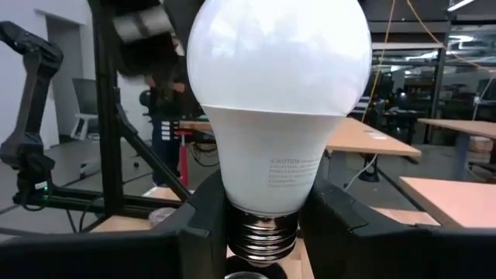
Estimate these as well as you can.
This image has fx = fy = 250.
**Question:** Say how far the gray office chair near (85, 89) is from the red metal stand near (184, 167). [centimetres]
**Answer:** 156.4

